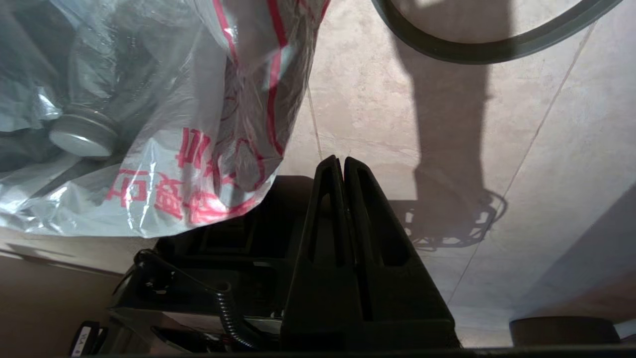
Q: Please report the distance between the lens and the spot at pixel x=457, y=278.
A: 0.78 meters
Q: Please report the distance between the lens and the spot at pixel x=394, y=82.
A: 0.41 meters
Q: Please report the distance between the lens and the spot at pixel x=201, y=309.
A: 0.40 meters
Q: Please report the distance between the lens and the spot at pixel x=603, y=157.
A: 0.45 meters
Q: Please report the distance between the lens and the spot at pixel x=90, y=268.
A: 1.00 meters
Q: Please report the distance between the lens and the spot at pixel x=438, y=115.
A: 0.44 meters
